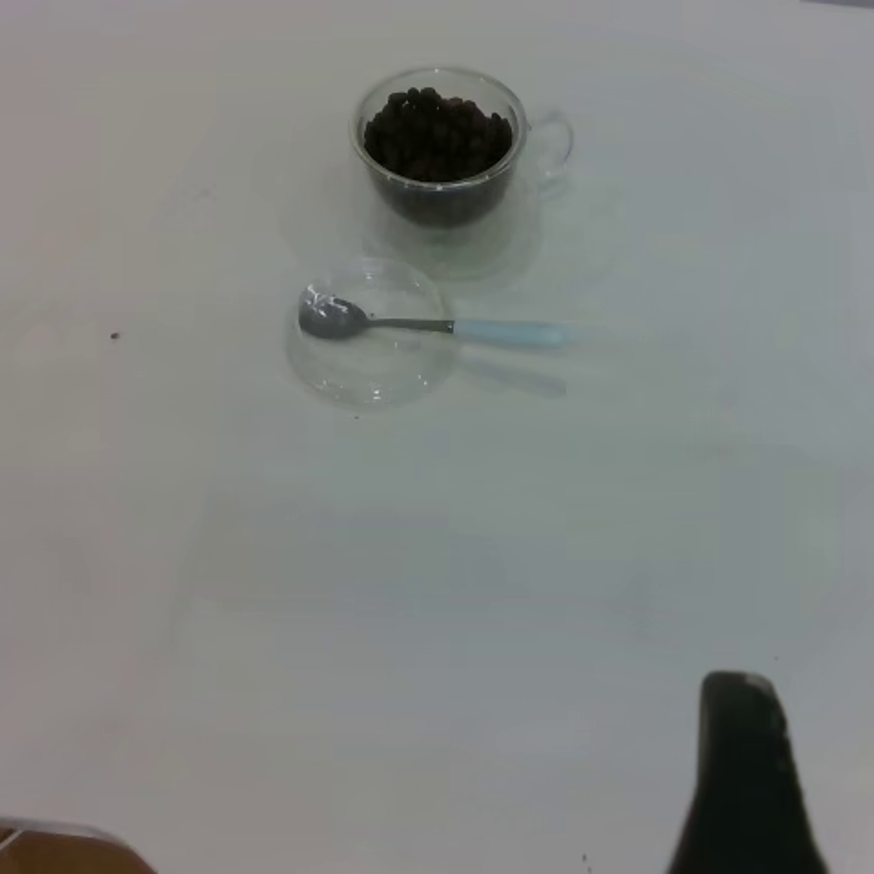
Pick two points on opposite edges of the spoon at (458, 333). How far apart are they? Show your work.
Physical size ≈ 13.4 cm
Endpoints: (300, 314), (558, 346)
Size in pixels = √((558 - 300)² + (346 - 314)²) = 260 px
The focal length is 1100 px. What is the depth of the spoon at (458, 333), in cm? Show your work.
Distance from the camera = focal length × physical size / size in pixels = 1100 × 13.4 / 260 = 56.7 cm
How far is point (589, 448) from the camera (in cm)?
53.9
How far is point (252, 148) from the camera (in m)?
0.632
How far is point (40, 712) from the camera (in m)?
0.459
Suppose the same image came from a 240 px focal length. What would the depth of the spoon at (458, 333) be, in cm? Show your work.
Distance from the camera = focal length × physical size / size in pixels = 240 × 13.4 / 260 = 12.4 cm
